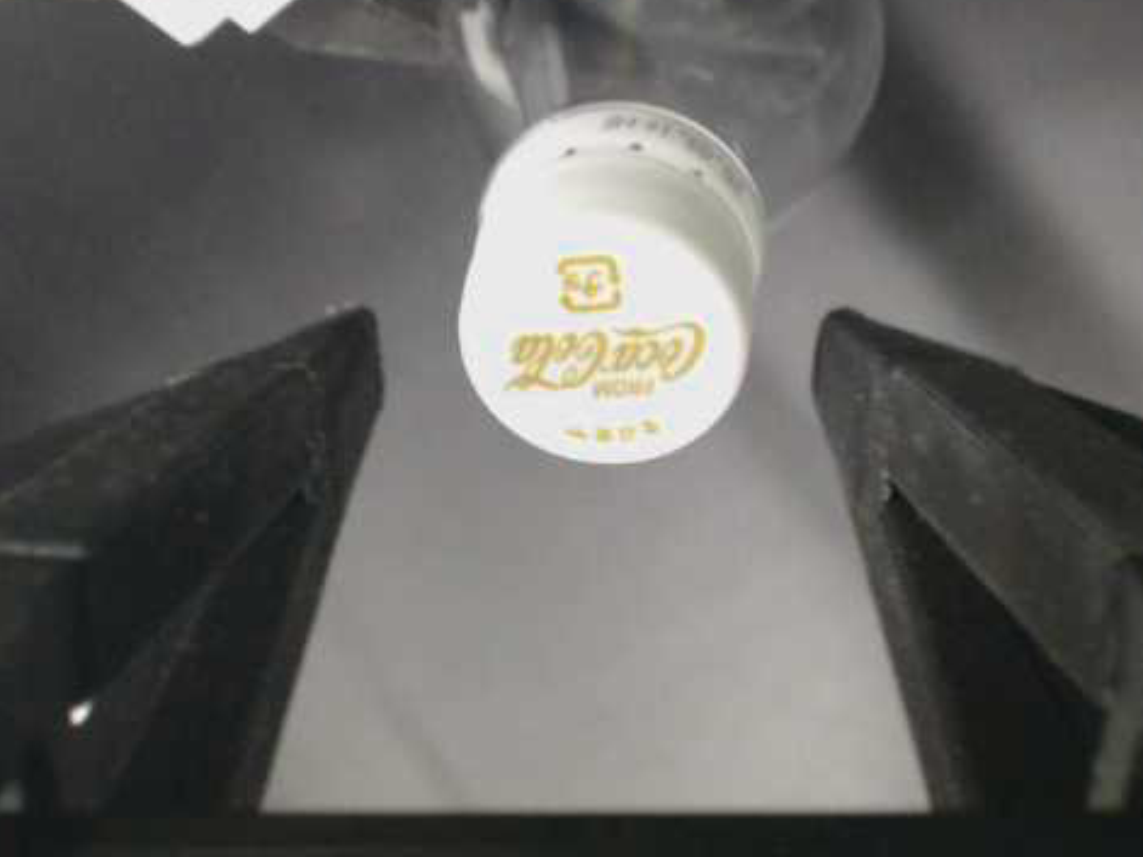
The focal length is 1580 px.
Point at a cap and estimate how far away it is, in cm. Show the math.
Location: (612, 316)
Opposite edges: (587, 463), (634, 102)
Size in the image = sqrt((634 - 587)**2 + (463 - 102)**2) = 364 px
Actual size ~ 4.1 cm
Depth = focal length * actual size / size in the image = 1580 * 4.1 / 364 = 17.8 cm
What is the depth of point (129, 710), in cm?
11.9
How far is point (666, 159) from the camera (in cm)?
17.2
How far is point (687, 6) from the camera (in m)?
0.21
